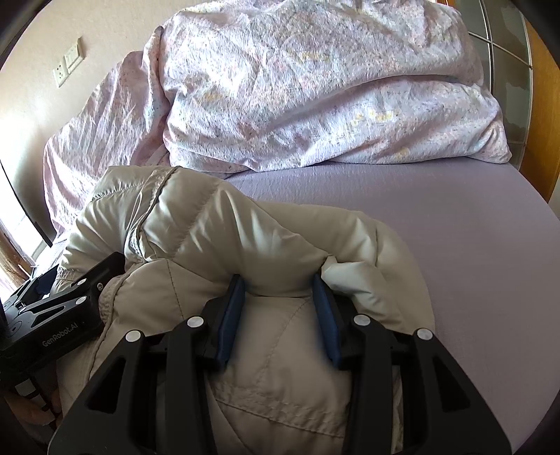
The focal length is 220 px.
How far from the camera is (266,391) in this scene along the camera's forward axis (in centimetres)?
6.3

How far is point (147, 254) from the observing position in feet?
0.353

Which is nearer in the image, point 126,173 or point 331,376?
point 331,376

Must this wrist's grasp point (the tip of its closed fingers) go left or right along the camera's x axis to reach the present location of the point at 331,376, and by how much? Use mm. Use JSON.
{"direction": "right", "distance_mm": 19}

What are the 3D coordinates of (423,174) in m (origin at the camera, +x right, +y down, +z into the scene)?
(0.182, -0.069, 0.220)

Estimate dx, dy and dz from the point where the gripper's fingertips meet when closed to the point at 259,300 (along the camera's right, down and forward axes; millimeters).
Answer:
(-12, 3, -16)

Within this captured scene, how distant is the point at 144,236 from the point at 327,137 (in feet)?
0.808

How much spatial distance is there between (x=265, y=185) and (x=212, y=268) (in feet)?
0.602

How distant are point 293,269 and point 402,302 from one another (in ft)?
0.193

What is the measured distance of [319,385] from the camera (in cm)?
6.4

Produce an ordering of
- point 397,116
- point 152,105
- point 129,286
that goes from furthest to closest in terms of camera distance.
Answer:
point 152,105 → point 397,116 → point 129,286

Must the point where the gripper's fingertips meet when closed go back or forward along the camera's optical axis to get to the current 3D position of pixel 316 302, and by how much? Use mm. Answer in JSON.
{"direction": "back", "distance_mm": 28}

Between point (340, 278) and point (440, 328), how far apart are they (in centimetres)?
8.7

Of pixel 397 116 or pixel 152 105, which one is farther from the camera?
pixel 152 105

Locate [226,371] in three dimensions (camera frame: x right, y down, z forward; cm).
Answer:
(-2.1, 5.6, 6.9)

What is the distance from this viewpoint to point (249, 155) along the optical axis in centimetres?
28.7

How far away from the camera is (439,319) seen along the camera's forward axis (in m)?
0.104

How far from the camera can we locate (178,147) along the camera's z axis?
28.7 centimetres

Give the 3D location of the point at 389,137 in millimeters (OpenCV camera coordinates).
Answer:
(137, -114, 225)

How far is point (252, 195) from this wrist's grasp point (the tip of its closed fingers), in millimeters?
163

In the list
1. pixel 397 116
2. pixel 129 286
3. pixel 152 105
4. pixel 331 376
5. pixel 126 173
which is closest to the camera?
pixel 331 376

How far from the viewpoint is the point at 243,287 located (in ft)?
0.369

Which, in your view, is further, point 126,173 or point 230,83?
point 230,83

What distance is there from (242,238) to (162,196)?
5.9cm

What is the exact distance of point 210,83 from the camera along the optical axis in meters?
0.258

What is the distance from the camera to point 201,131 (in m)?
0.277

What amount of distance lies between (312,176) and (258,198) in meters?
0.074
